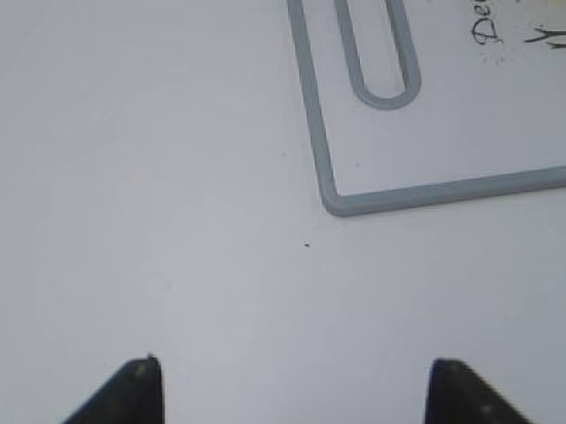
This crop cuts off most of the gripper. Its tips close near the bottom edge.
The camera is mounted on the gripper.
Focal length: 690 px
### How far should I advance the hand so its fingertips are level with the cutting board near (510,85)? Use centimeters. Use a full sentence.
The axial distance from the jaws to the cutting board near (510,85) is 29.8 cm.

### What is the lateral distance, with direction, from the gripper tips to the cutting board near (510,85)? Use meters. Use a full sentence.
To be in line with the cutting board near (510,85), the fingertips should slide 0.126 m right.

